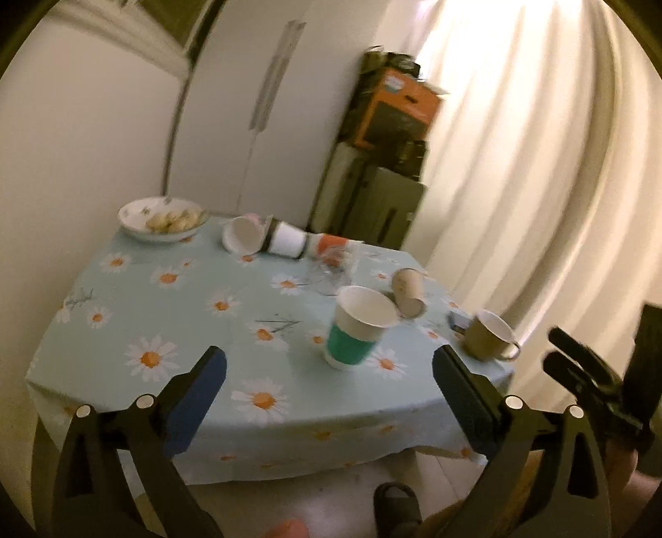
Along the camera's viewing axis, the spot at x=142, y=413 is 5.5cm out.
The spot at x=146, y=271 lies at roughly 32.9cm from the camera.
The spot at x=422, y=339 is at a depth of 42.4cm.
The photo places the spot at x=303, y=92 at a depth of 130.4cm.
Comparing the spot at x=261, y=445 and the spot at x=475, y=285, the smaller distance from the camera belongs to the spot at x=261, y=445.
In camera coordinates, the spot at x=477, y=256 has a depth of 103.1cm.
